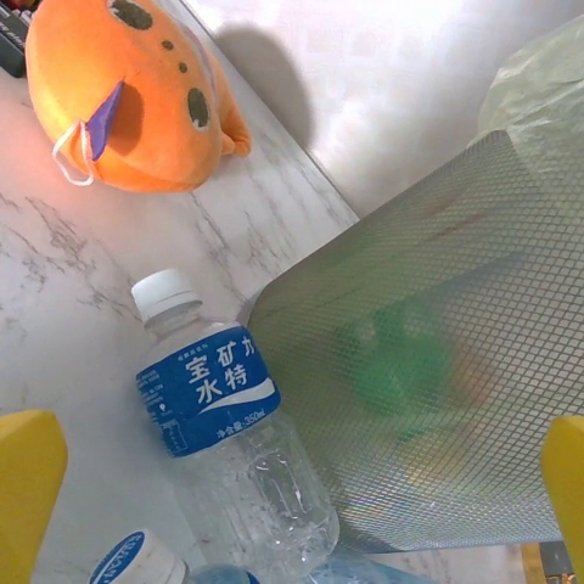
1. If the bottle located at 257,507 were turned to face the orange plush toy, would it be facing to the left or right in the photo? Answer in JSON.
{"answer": "left"}
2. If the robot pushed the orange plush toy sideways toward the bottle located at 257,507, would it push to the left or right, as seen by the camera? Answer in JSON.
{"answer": "right"}
